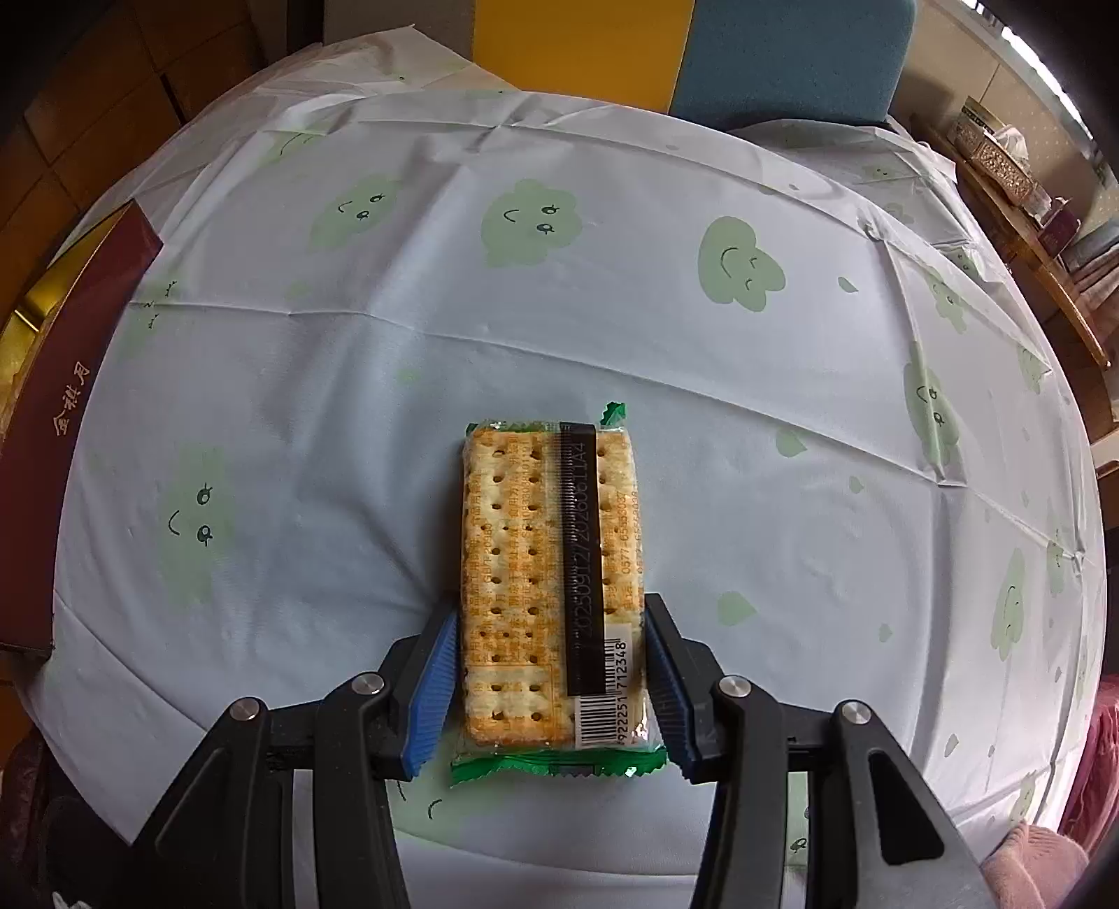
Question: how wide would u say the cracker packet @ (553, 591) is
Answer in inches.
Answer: 1.8 inches

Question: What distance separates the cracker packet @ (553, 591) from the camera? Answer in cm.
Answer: 10.4 centimeters

